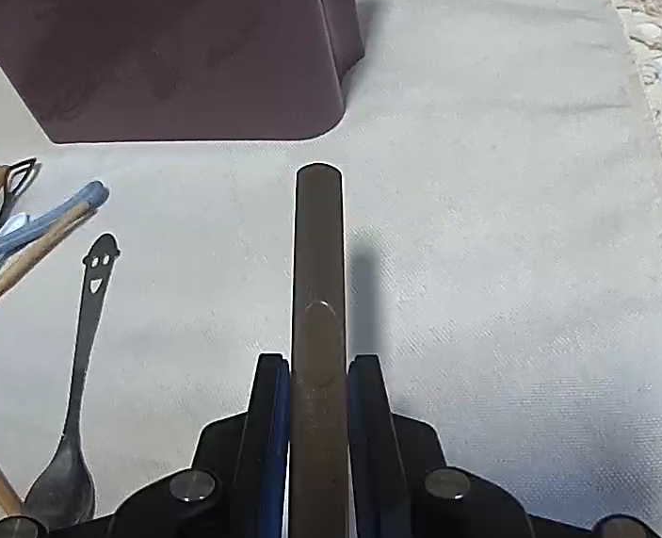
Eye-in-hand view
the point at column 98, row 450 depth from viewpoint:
181 mm
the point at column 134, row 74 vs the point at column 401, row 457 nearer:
the point at column 401, row 457
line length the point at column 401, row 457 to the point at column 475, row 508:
18 mm
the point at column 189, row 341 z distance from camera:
202 mm
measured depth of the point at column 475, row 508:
76 mm
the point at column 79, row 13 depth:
218 mm
